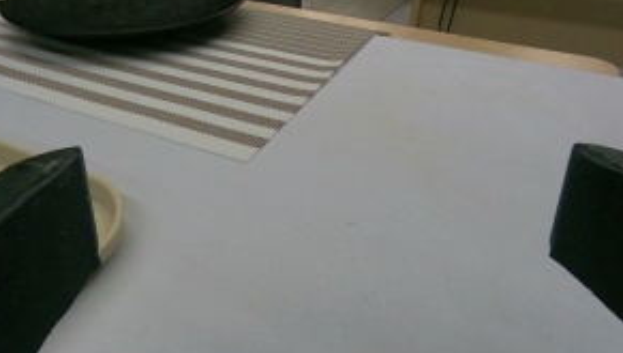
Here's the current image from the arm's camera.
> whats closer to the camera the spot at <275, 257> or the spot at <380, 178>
spot at <275, 257>
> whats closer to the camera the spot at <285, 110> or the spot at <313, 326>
spot at <313, 326>
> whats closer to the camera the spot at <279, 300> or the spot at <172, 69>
spot at <279, 300>
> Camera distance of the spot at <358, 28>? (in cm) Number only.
42.3
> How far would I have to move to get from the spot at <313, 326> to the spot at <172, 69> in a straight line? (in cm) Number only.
23.8
